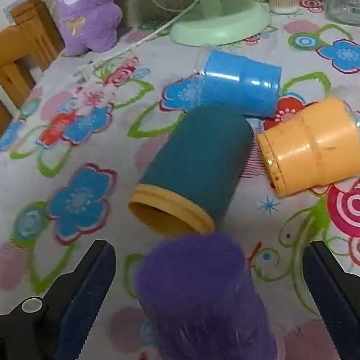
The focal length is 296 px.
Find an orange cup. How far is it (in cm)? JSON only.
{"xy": [312, 144], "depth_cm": 19.9}
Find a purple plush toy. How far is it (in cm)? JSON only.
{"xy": [86, 0], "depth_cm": 43.2}
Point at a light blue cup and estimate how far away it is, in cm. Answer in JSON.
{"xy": [242, 82], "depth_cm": 26.5}
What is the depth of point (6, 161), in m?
0.353
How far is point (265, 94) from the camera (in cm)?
26.4
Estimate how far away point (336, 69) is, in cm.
33.2
